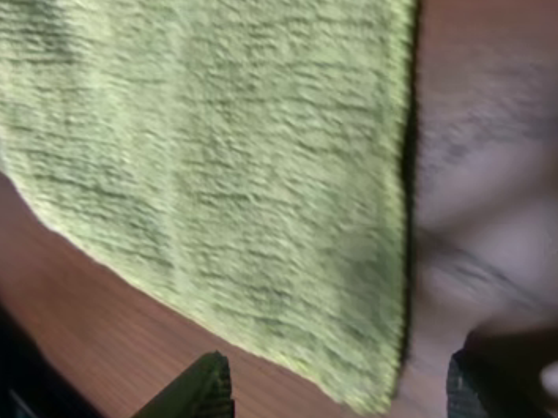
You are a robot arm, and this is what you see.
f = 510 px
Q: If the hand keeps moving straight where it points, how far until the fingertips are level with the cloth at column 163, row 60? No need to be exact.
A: 0.05 metres.
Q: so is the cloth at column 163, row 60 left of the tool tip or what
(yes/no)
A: Yes.
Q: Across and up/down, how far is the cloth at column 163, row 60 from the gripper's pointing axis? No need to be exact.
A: Left by 0.04 metres, then up by 0.05 metres.
